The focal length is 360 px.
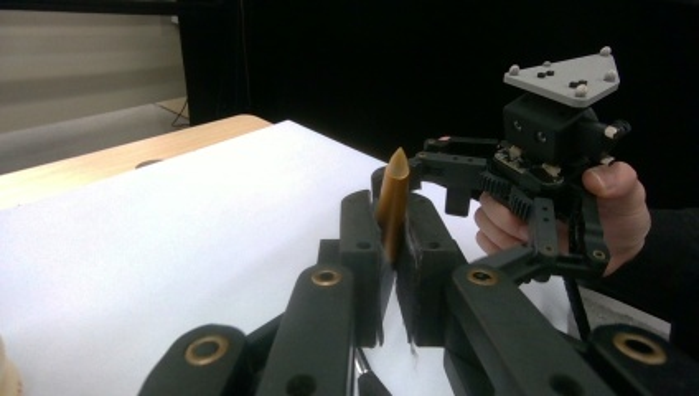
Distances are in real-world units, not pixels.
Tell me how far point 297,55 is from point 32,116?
945 mm

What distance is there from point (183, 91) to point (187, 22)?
598 millimetres

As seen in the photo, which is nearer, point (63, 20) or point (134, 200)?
point (134, 200)

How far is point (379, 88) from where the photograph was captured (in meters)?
1.108

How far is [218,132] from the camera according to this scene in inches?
23.55

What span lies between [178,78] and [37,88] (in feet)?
1.847

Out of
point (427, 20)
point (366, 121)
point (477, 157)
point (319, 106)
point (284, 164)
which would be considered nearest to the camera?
point (477, 157)

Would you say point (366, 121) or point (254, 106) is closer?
point (366, 121)

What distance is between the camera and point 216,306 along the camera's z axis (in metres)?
0.290

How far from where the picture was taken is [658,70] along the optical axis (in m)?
0.742

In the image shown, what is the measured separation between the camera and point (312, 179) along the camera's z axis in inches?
19.30

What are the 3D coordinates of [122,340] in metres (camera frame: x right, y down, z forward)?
(-0.160, 0.102, 0.251)

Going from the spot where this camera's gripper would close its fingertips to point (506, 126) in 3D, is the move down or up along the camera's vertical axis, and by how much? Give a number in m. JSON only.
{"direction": "up", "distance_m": 0.053}

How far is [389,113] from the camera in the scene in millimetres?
1121

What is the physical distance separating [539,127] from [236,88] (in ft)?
4.658

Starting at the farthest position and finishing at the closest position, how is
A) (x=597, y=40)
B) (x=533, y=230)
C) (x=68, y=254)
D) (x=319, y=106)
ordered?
(x=319, y=106), (x=597, y=40), (x=68, y=254), (x=533, y=230)

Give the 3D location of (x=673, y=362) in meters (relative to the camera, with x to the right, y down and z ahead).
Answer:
(0.047, 0.024, 0.052)

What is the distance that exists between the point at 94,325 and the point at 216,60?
1.266 metres

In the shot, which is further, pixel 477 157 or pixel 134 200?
pixel 134 200

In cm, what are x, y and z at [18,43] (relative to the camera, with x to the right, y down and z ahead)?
(-104.6, -48.8, 112.8)

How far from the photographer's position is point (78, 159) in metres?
0.460

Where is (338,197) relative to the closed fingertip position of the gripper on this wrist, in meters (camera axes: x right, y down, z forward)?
(-0.023, -0.007, 0.353)

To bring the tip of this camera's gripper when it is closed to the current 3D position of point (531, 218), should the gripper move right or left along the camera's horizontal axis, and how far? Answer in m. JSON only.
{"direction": "right", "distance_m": 0.093}

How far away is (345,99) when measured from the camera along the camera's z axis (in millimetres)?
1199

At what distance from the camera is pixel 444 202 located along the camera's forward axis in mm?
505

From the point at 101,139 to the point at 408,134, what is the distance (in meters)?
1.412

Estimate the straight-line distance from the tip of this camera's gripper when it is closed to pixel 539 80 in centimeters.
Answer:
15.4
